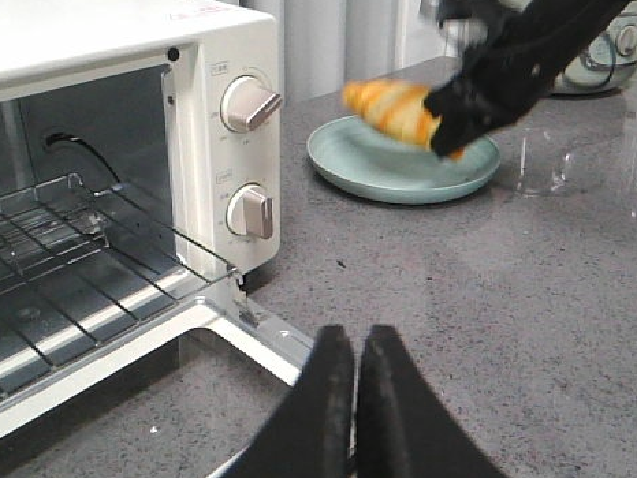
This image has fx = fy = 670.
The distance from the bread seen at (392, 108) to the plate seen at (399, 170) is 2.5 inches.
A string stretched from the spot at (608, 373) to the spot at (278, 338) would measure 8.0 inches.
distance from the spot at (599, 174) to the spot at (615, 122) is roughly 6.2 inches
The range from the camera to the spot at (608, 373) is 16.4 inches.
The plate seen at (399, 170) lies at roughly 25.7 inches from the camera.
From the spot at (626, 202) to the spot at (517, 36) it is 8.2 inches.
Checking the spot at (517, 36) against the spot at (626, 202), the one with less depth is the spot at (517, 36).
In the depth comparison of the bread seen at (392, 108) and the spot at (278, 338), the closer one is the spot at (278, 338).
